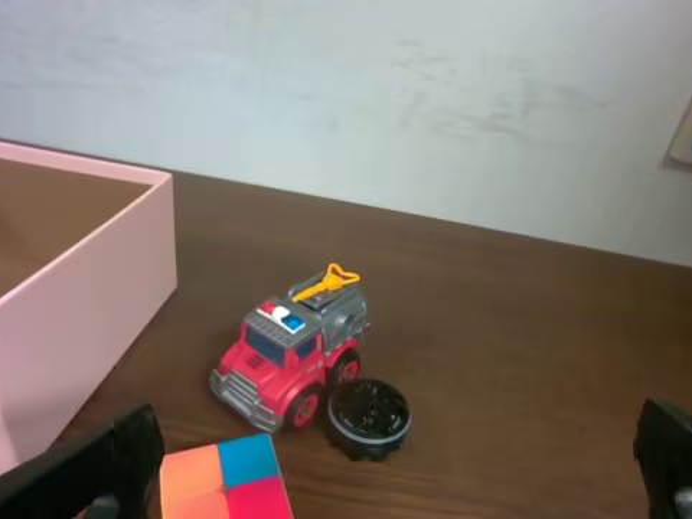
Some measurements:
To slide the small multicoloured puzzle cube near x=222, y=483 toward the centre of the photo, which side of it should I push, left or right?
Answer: Left
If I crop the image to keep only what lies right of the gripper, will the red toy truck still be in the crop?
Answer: No
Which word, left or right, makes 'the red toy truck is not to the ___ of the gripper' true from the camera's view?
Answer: Right
